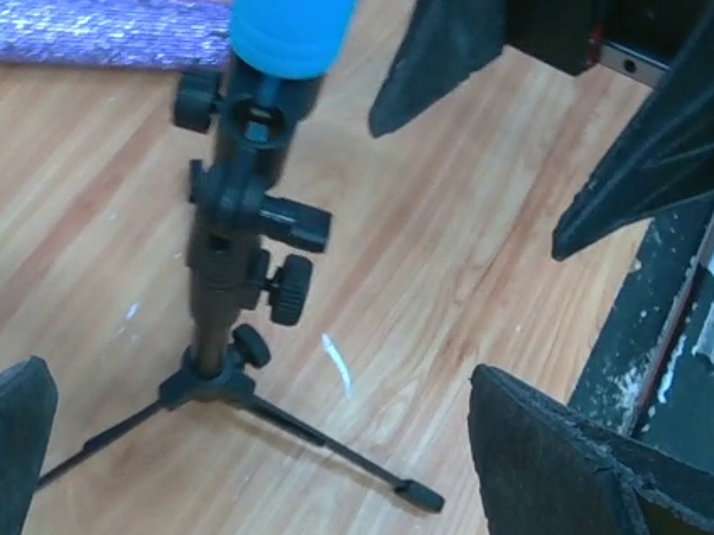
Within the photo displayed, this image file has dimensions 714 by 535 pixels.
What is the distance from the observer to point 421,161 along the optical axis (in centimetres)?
43.2

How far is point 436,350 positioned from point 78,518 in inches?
7.62

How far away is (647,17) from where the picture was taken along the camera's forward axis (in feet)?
0.96

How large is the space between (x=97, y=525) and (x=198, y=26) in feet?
0.86

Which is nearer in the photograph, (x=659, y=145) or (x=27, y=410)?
(x=27, y=410)

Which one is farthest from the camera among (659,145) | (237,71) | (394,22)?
(394,22)

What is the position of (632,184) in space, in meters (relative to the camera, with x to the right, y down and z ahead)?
(0.089, -0.027, 0.254)

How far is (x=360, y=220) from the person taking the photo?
406 millimetres

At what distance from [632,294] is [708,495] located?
0.36 m

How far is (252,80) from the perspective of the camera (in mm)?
195

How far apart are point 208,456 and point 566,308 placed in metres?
0.21

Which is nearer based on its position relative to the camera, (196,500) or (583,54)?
(583,54)

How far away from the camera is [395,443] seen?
36.0 centimetres

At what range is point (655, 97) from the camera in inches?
9.51

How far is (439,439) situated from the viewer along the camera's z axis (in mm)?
366

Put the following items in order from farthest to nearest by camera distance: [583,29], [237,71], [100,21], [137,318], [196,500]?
[100,21]
[137,318]
[196,500]
[583,29]
[237,71]

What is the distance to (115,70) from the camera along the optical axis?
410 millimetres

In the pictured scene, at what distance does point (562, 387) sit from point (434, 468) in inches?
3.28

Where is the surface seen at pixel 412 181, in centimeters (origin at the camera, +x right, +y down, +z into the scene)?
(3.0, -4.9, 42.4)

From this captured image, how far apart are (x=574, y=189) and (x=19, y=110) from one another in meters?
0.32

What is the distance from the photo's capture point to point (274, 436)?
34.7 centimetres

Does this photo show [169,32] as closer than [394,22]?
Yes

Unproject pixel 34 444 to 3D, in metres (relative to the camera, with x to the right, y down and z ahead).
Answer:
(-0.061, 0.034, 0.132)
